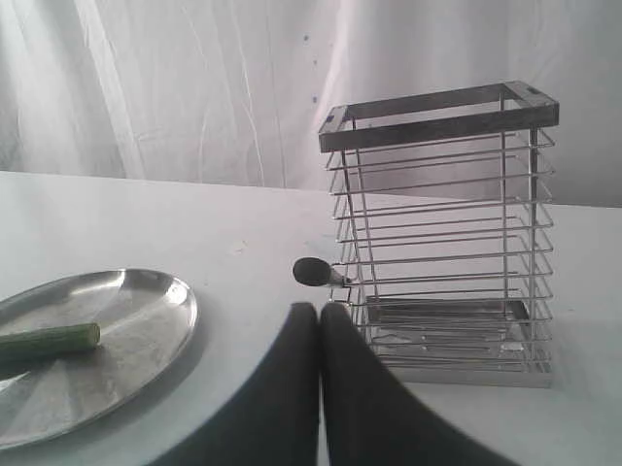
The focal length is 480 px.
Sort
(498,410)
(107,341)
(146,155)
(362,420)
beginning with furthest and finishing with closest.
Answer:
1. (146,155)
2. (107,341)
3. (498,410)
4. (362,420)

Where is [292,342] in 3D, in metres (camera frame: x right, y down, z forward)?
(-0.003, 0.025, 0.092)

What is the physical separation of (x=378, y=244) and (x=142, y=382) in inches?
13.19

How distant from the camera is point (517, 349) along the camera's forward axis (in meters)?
0.41

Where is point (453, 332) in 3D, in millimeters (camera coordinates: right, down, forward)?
(132, 111, 443)

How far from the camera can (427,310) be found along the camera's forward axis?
1.572ft

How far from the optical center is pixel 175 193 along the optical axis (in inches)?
35.07

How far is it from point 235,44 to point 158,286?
52.0cm

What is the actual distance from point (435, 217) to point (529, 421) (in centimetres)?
37.8

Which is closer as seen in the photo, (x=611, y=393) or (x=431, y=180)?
(x=611, y=393)

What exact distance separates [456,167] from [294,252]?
0.35 meters

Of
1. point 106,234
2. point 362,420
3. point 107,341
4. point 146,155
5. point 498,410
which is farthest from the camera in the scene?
point 146,155

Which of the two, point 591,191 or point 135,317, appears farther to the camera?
point 591,191

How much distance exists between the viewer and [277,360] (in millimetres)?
86

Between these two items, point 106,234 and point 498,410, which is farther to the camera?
point 106,234

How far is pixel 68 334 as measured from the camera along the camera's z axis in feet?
1.50

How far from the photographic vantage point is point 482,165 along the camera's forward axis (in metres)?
0.80

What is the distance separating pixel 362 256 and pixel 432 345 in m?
0.18

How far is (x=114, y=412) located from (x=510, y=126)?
1.198ft

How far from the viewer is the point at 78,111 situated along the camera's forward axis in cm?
109.9

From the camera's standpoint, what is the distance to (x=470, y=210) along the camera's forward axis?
0.71 meters

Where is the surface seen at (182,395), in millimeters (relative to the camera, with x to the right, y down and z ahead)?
(-106, 153, 400)

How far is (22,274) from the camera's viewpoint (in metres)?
0.63
